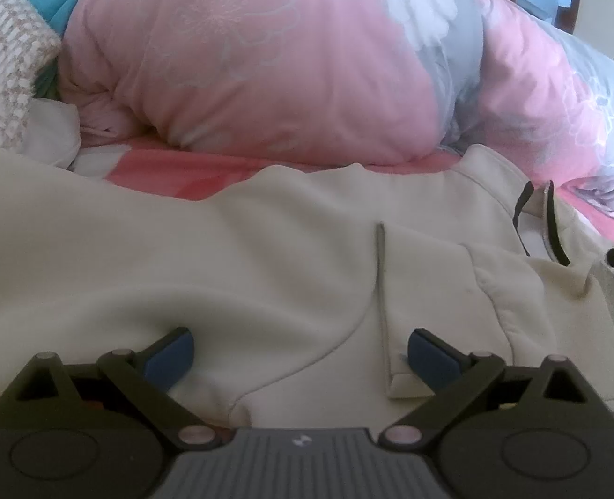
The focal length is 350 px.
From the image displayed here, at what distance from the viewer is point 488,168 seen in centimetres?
32.0

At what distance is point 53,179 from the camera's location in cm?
15.7

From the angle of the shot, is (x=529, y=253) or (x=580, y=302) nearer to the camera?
(x=580, y=302)

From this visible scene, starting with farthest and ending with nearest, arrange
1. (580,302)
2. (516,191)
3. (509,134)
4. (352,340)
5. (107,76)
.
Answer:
(509,134) > (516,191) > (107,76) > (580,302) > (352,340)

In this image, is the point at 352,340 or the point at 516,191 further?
the point at 516,191

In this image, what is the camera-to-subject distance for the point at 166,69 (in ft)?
0.774

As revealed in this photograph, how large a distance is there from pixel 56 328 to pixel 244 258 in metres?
0.108

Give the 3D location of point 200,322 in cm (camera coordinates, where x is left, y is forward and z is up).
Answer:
(4.5, 14.0, -3.0)

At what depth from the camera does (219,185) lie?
0.280 m

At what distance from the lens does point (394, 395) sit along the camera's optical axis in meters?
0.136

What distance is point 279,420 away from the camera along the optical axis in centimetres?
12.4

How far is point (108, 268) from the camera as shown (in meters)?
0.161

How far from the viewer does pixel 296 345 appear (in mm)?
152

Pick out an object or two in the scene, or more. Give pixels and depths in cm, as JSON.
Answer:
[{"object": "cream zip jacket", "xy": [250, 259], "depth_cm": 19.5}, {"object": "pink bed sheet", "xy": [156, 170], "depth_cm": 27.7}]

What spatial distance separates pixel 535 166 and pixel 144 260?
491mm

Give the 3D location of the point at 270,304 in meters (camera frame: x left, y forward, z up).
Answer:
(0.018, 0.170, -0.027)

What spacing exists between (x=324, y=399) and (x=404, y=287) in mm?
76

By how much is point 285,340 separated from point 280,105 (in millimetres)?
197
